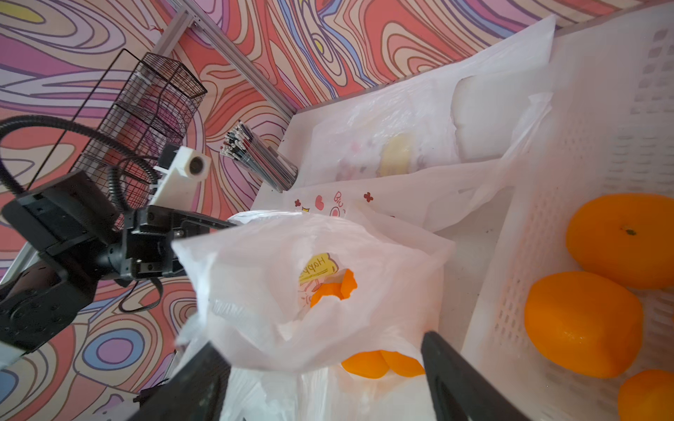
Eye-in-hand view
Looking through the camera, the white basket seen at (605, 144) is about 261 mm away.
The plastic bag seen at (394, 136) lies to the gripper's right.
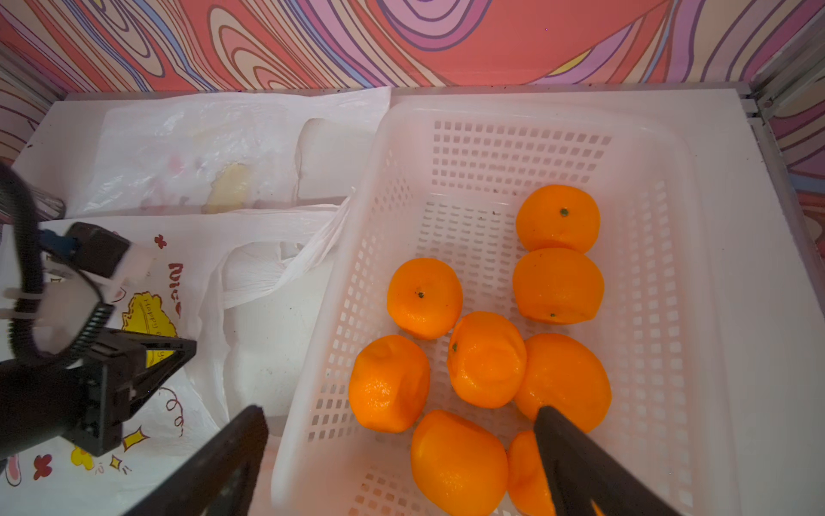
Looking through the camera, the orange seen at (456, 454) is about 208 mm away.
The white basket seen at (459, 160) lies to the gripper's right.
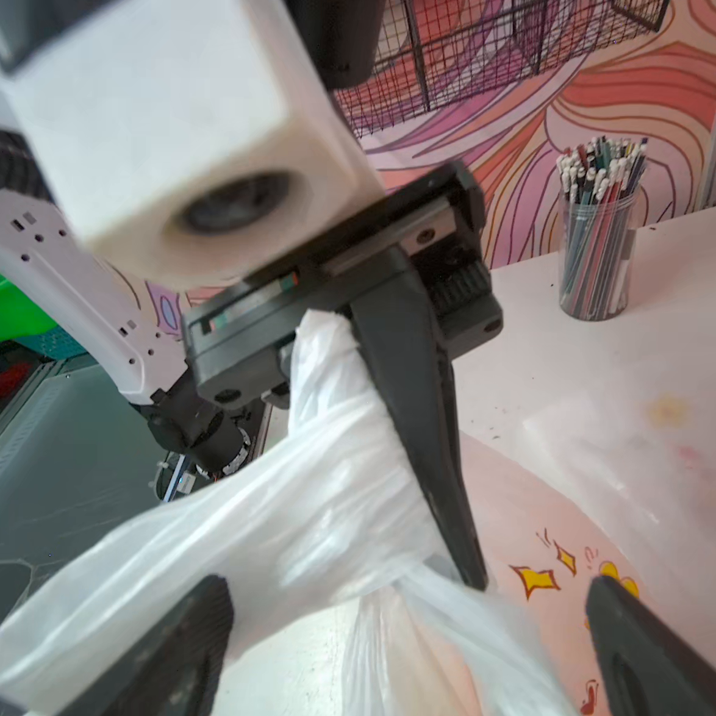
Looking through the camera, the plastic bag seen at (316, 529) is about 106 mm away.
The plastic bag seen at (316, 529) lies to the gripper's left.
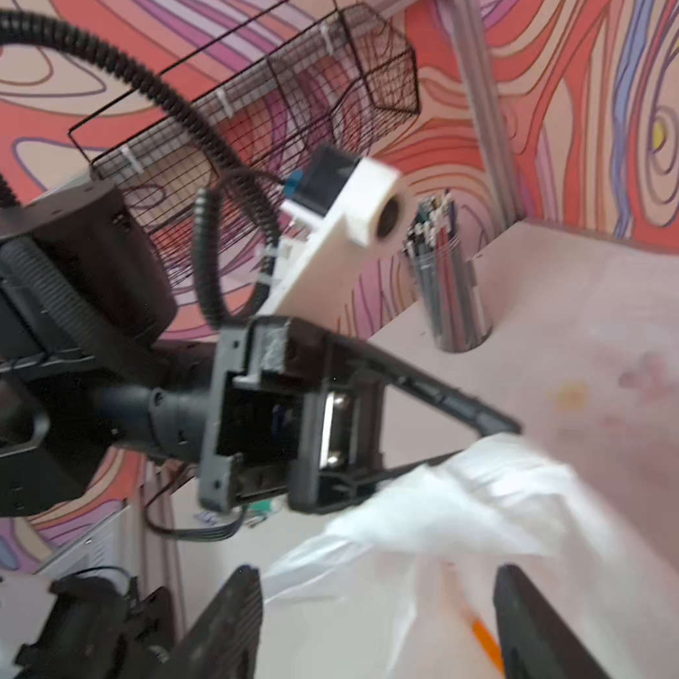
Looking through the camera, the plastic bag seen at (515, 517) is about 127 mm away.
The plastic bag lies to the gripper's right.
